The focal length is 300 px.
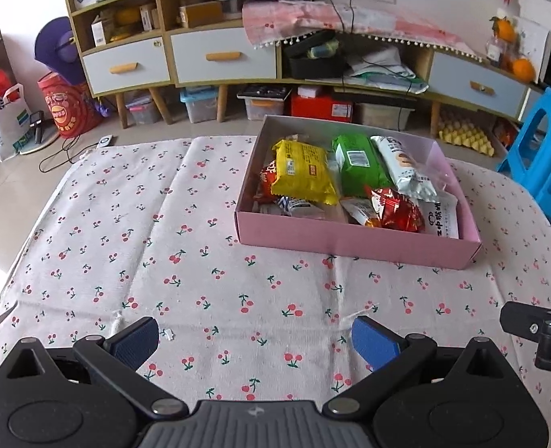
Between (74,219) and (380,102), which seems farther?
(380,102)

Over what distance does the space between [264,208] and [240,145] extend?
0.150 m

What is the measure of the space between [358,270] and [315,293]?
52 millimetres

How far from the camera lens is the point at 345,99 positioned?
1.002 metres

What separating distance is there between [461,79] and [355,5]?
49.6cm

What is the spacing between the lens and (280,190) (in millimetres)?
280

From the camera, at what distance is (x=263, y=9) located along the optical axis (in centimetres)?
83.1

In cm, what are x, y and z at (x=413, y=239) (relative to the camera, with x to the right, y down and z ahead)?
(12.9, 1.3, 25.8)

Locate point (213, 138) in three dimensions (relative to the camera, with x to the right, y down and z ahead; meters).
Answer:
(-0.093, -0.131, 0.438)

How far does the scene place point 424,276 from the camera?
27.7 centimetres

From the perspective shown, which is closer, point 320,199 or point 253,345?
point 253,345

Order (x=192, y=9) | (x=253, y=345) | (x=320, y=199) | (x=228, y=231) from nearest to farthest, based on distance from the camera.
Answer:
(x=253, y=345) → (x=320, y=199) → (x=228, y=231) → (x=192, y=9)

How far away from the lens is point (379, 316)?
0.812 ft

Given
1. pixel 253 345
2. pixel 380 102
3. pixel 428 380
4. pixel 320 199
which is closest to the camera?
pixel 428 380

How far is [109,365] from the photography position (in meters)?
0.069

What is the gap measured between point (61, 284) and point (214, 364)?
0.197 metres

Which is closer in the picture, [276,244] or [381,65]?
[276,244]

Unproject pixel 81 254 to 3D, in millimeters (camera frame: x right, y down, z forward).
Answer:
(-223, 31, 291)

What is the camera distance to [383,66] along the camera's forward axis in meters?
0.912

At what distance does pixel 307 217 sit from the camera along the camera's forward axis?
11.27 inches

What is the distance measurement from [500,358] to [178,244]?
0.950 feet

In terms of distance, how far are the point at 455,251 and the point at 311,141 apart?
0.239 meters

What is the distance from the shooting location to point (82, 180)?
1.248 ft
